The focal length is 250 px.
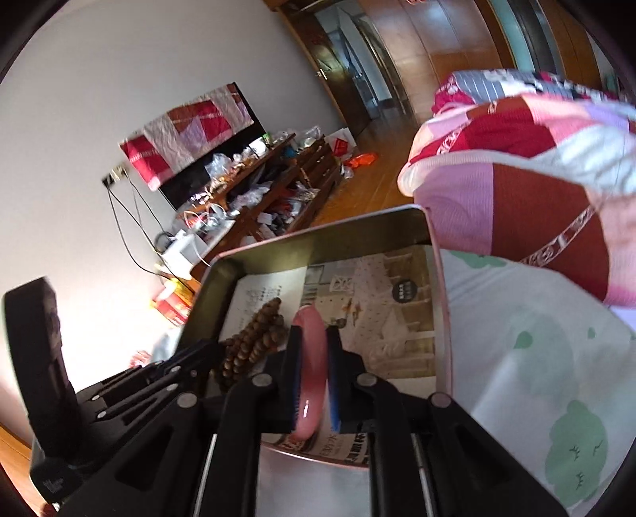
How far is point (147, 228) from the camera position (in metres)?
1.190

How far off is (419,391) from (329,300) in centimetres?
10.1

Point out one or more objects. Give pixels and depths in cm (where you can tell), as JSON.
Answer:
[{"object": "tin box", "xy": [318, 242], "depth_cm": 20.0}, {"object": "pink bangle", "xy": [308, 330]}, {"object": "beads", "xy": [254, 342], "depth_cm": 18.5}]

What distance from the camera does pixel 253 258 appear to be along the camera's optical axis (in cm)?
23.3

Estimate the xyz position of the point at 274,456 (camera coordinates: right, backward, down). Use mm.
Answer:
(-24, -127, 124)

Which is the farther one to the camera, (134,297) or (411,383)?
(134,297)

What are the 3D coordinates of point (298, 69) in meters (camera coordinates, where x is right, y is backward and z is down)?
(-0.128, -1.981, -2.202)

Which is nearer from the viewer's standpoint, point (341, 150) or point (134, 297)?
point (134, 297)

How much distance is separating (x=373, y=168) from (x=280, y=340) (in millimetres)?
1990

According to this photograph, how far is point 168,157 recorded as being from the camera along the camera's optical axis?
1.088 metres

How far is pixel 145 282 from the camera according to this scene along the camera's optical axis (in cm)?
120.9

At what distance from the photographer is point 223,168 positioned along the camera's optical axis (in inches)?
47.51

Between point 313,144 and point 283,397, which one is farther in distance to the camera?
point 313,144

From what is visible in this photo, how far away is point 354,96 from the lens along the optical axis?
273.6cm

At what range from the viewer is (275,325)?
199 mm

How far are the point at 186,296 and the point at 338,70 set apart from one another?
3.274 meters

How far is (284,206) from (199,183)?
0.560 meters

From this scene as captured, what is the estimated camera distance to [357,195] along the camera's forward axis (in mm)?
1624
